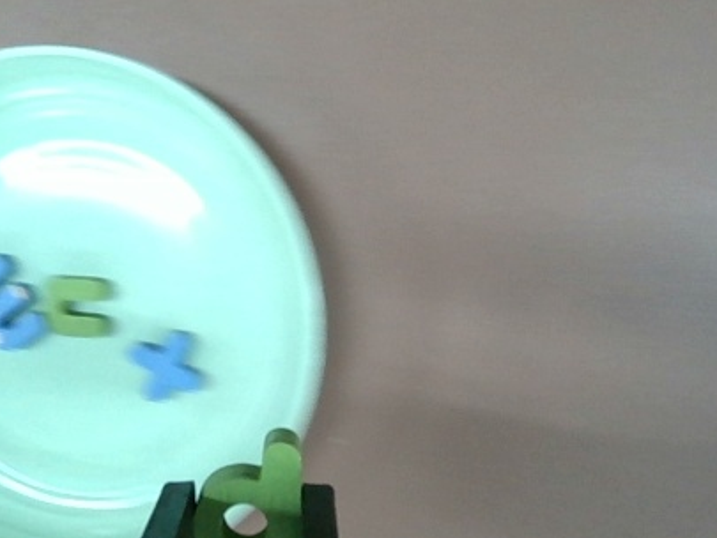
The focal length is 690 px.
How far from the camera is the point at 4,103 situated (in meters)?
0.25

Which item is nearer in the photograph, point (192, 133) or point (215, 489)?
point (215, 489)

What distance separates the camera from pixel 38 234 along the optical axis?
26.2 centimetres

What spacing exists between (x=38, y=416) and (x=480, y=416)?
0.18 meters

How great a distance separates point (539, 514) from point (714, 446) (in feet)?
0.23

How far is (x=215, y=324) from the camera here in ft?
0.86

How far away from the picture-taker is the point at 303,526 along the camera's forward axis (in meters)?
0.14

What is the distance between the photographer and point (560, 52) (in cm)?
25.5

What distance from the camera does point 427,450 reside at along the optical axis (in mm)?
271

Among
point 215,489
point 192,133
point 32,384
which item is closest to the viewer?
point 215,489

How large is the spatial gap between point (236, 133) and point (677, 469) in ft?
0.68

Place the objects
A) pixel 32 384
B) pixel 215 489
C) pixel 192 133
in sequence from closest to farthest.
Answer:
pixel 215 489, pixel 192 133, pixel 32 384

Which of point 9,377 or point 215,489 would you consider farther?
point 9,377

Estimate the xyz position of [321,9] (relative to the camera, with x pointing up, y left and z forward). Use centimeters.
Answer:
(9.5, 1.4, 25.5)

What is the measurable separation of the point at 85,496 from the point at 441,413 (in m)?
0.15

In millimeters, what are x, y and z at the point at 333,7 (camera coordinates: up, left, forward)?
(96, 10, 255)

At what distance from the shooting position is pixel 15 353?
268 mm

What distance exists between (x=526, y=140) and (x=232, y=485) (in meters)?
0.17

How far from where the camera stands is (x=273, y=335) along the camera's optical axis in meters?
0.26

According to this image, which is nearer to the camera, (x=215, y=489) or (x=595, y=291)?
(x=215, y=489)

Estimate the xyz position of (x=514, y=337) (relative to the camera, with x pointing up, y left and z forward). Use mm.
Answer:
(-26, -58, 266)

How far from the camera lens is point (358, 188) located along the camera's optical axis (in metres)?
0.26

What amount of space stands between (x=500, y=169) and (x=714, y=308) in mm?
93
